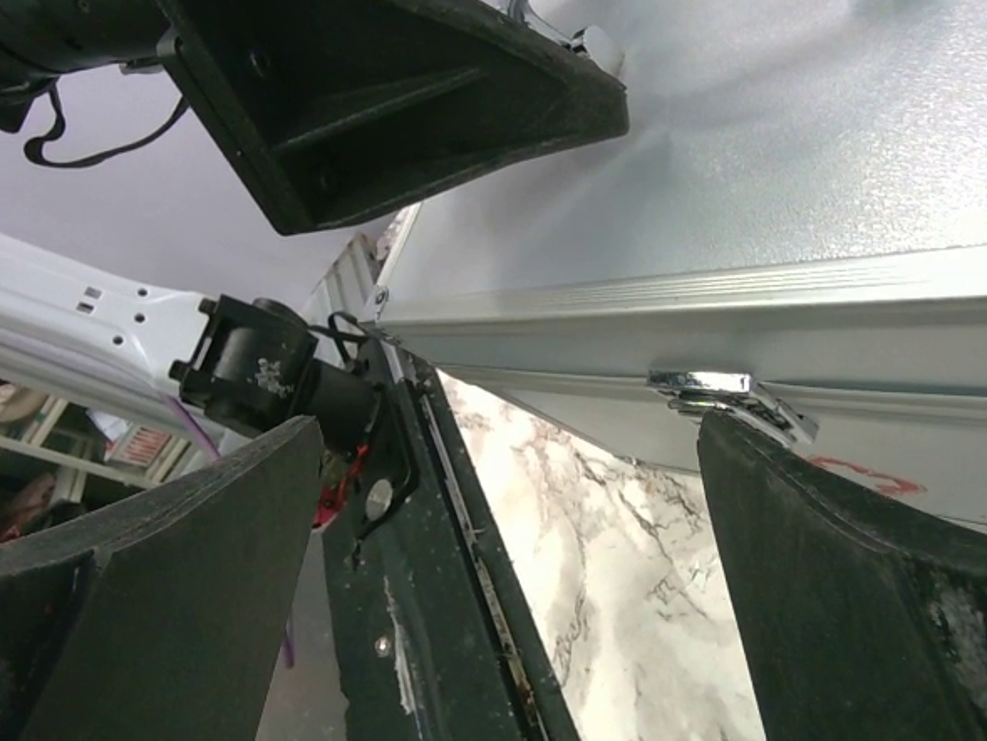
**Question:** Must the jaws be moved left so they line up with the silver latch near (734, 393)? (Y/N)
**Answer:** N

